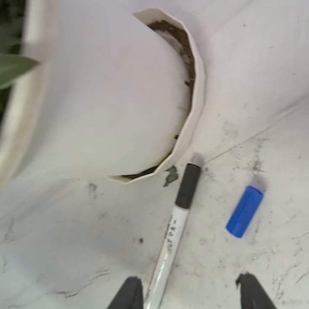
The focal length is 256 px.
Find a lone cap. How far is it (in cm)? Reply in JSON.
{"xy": [245, 212], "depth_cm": 18.2}
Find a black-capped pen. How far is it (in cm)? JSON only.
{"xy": [174, 234], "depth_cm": 21.5}
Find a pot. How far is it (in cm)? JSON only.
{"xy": [112, 98], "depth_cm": 15.8}
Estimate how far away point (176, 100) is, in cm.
21.1
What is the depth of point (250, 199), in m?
0.182
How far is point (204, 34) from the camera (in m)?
0.234
